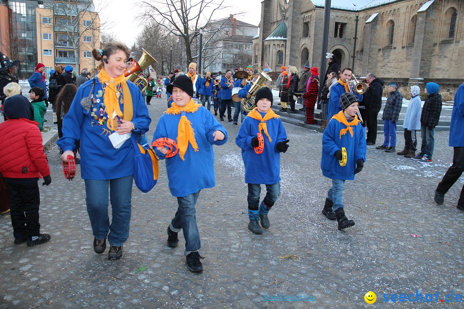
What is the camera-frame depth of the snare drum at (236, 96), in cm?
928.9
